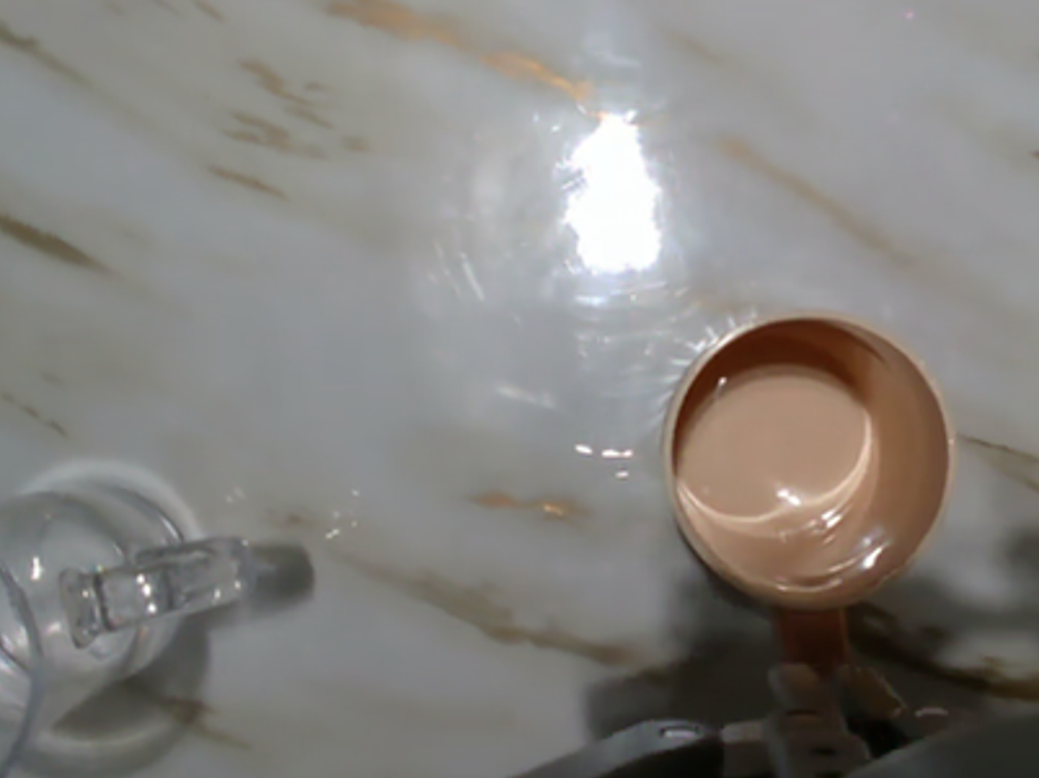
Question: Confirm or deny: the handle at (184, 577) is wider than 0.05 meters.
Answer: no

Question: closer to camera: the marble slab or the handle at (184, 577)? Answer in a sentence.
Answer: The handle is closer to the camera.

